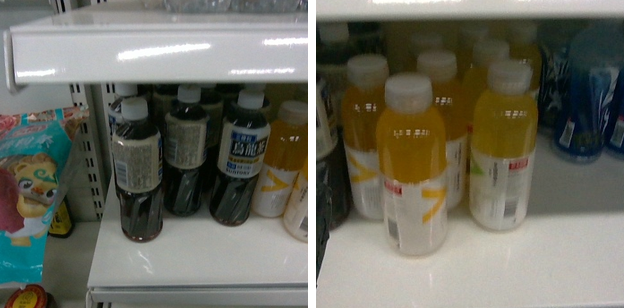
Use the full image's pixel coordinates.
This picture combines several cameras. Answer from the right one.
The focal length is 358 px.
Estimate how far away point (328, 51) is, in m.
0.383
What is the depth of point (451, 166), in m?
0.381
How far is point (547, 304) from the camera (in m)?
0.328
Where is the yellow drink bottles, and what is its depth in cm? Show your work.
Location: (411, 157)
Edge pixels: (379, 165), (446, 163)
Apparent size = sqrt((446 - 379)^2 + (165 - 163)^2) = 67 px
Physical size: about 6.0 cm
Depth = focal length * physical size / apparent size = 358 * 6.0 / 67 = 32.1 cm
